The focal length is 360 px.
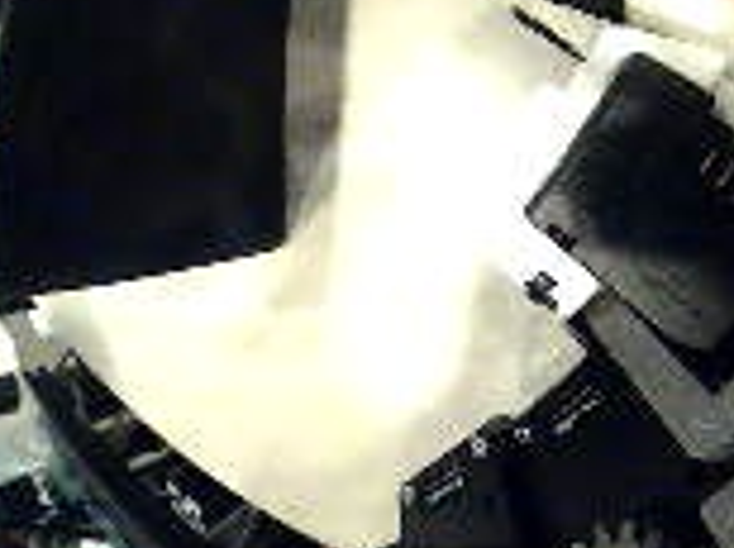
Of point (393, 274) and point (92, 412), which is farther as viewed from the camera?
point (92, 412)

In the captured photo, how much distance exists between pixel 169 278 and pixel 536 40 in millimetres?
278

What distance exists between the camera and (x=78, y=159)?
9.1 cm

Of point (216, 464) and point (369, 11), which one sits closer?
point (369, 11)

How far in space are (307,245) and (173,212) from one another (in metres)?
0.07

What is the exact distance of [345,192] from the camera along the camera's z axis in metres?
0.17

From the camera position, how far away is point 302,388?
208 mm

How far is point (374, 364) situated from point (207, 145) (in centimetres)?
12.7

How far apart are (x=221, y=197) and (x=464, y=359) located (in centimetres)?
12.7

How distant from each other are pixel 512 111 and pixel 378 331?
0.381 ft

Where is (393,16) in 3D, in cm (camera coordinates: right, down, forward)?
(1.1, -11.8, 13.8)

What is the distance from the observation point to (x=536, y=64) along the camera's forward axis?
4.57 inches

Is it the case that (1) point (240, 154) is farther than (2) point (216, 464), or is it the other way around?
(2) point (216, 464)

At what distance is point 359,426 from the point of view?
19.4 cm

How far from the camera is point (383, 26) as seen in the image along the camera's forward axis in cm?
14.2

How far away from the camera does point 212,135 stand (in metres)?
0.14

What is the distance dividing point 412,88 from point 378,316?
107mm

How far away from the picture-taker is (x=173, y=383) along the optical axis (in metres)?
0.28

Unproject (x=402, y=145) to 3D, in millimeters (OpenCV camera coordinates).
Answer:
(16, -56, 150)

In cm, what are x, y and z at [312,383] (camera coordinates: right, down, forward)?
(-3.1, 6.2, 20.4)

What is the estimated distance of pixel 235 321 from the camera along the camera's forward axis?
0.23m

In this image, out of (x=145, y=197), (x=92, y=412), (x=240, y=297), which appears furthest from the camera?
(x=92, y=412)

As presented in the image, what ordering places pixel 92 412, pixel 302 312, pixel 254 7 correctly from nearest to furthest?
pixel 254 7
pixel 302 312
pixel 92 412
